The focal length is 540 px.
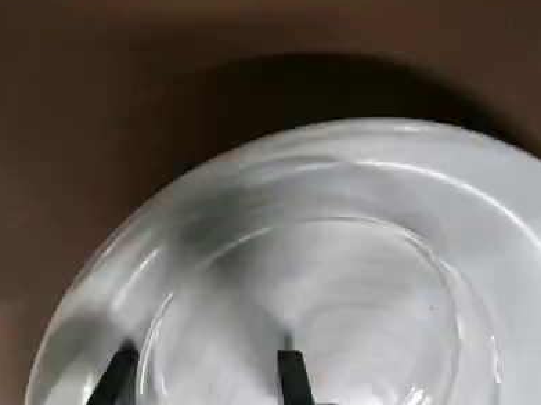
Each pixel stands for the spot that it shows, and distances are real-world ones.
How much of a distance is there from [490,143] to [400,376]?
76 millimetres

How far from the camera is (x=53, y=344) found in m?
0.141

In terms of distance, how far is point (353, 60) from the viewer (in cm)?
15.3

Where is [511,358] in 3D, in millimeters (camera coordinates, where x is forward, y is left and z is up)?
(174, -76, -49)

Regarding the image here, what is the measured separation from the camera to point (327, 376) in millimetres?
165

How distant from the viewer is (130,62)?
14.4cm

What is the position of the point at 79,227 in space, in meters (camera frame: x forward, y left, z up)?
(0.149, 0.054, -0.007)

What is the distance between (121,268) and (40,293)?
0.029 meters

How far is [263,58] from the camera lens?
0.150 metres

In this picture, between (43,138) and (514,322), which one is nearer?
(43,138)

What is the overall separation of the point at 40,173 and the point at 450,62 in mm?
121

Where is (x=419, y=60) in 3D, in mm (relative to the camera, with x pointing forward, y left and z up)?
(156, -43, 41)

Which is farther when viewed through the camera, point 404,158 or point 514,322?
point 514,322

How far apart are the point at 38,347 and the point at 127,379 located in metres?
0.038

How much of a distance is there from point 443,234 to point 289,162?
0.171 feet

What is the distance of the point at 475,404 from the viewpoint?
0.575 ft

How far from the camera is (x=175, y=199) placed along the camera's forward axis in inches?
5.46

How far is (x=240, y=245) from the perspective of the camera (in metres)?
0.153

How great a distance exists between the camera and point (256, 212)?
0.491ft

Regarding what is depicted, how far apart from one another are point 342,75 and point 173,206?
0.200 feet
